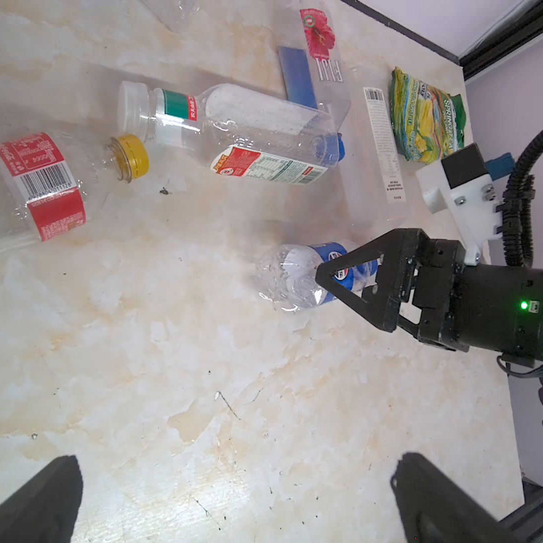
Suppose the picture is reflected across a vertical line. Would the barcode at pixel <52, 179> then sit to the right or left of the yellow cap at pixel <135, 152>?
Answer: right
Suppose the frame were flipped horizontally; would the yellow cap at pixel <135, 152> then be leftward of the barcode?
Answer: yes
